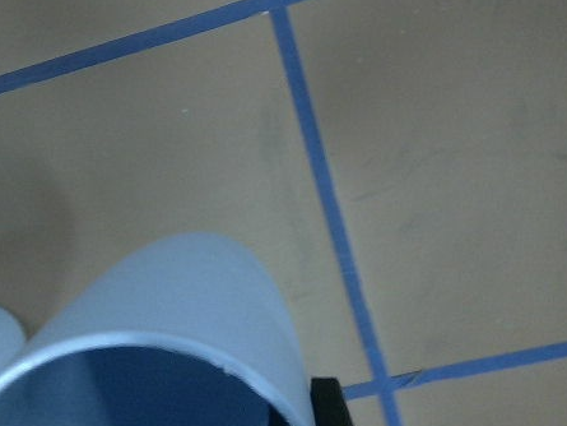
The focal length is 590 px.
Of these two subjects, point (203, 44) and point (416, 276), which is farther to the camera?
point (416, 276)

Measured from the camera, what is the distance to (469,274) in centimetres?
34.9

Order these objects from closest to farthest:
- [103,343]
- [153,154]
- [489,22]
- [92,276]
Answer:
[103,343], [489,22], [153,154], [92,276]

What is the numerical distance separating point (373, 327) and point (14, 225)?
230mm

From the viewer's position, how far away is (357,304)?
358 mm

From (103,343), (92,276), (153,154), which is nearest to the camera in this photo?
(103,343)

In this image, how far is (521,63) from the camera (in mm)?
317

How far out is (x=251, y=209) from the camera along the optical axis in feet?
1.143

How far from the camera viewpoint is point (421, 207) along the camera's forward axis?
34.1 centimetres

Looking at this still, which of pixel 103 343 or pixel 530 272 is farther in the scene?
pixel 530 272

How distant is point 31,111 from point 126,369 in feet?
0.665

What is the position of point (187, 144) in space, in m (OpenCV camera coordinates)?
(-0.055, -0.040, 0.342)

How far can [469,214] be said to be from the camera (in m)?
0.340

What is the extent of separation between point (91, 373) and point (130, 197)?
17.6cm

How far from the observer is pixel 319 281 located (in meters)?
0.356

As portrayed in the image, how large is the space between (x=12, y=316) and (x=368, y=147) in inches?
9.75

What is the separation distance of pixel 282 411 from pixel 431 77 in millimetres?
242

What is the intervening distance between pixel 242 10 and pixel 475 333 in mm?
230

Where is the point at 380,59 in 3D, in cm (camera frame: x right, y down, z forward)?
(5.2, -8.3, 32.2)

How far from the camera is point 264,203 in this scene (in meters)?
0.347

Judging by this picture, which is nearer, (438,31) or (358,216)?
(438,31)

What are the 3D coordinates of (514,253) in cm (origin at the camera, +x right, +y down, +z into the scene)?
(13.1, 2.3, 34.4)

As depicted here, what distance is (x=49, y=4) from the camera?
1.073 feet
